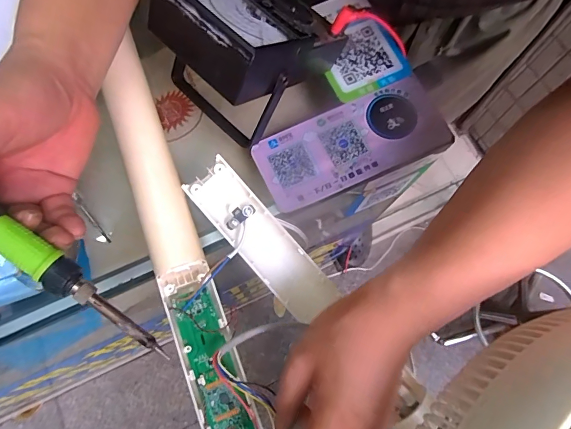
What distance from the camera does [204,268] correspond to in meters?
0.349

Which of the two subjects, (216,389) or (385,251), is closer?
(216,389)

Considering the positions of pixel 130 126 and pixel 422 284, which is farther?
pixel 130 126

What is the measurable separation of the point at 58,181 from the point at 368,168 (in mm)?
282

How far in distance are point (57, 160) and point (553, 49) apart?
1180mm

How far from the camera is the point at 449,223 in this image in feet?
0.957

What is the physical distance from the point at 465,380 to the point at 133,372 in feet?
4.223

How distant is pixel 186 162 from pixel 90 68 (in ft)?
0.592

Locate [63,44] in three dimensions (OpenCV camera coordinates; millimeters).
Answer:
(-152, -116, 258)

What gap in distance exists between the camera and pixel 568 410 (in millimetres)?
199

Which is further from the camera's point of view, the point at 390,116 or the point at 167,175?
the point at 390,116

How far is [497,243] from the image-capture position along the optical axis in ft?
0.868

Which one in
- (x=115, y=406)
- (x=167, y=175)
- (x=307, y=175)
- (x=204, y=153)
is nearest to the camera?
(x=167, y=175)

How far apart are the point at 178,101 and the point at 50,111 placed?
261mm

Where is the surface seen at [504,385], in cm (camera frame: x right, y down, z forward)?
(12.4, 9.8, 22.4)

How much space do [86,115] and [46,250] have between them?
110 mm

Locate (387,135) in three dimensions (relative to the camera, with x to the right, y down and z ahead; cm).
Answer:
(10.6, -8.2, 41.2)

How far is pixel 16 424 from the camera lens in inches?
48.91

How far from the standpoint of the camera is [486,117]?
130.4cm

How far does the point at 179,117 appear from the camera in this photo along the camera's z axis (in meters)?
0.473

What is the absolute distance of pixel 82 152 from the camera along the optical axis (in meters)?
0.283

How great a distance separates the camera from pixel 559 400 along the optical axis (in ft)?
0.671

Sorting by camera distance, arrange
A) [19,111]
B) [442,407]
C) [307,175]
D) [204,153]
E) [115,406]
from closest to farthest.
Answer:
[19,111]
[442,407]
[307,175]
[204,153]
[115,406]
